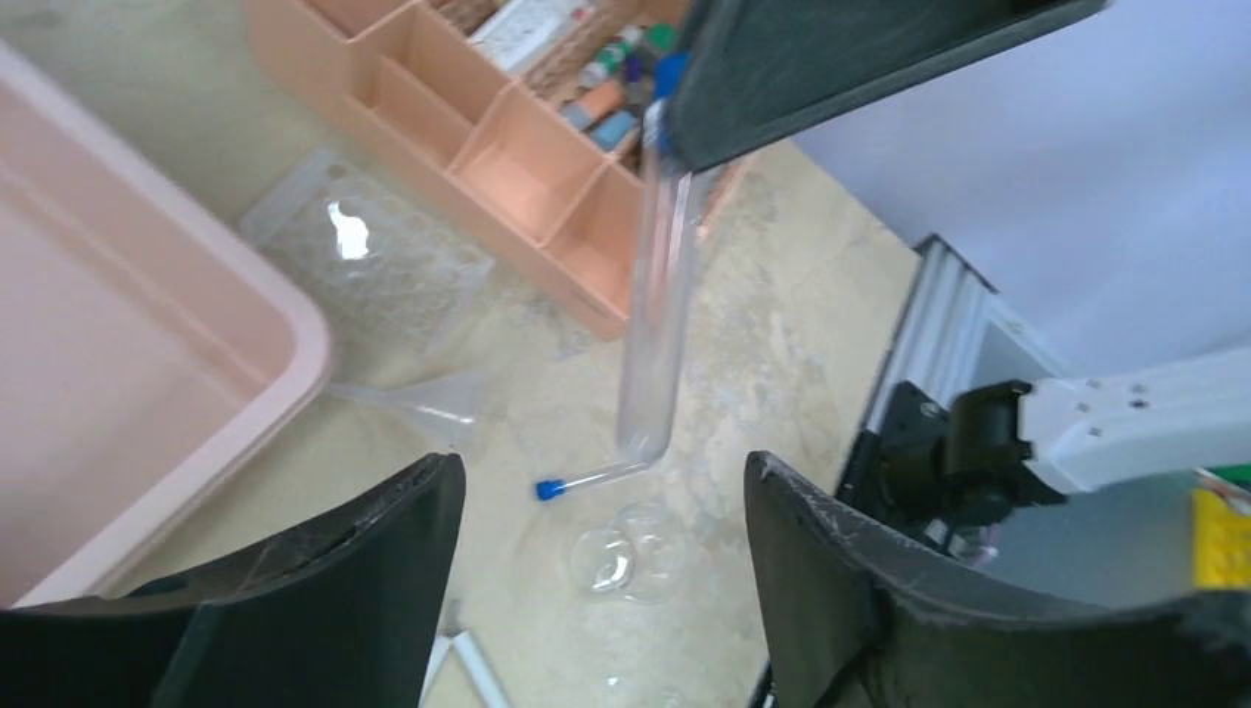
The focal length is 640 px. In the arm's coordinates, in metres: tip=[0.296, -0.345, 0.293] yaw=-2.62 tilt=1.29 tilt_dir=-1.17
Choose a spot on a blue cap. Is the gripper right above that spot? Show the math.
Blue cap: at (674, 70)
Going straight down, the gripper lands at: (438, 579)
Error right in the picture ≈ -0.009 m (measured parallel to the ground, though from here the point appears right of the landing spot)
Error up in the picture ≈ 0.065 m
Picture right, in the arm's axes = (cos(yaw), sin(yaw)) = (cos(-2.62), sin(-2.62)) = (-0.867, -0.498)
Picture up, in the arm's axes = (-sin(yaw), cos(yaw)) = (0.498, -0.867)
Move = error right × picture right + error up × picture up = -0.009 × (-0.867, -0.498) + 0.065 × (0.498, -0.867) = (0.040, -0.052) m
Goal = tip + move = (0.296, -0.345) + (0.040, -0.052) = (0.336, -0.397) m
Distance to move = √(0.040² + (-0.052)²) = 0.066 m
Lined up (within 0.02 m)? 0.066 ≥ 0.02, so no
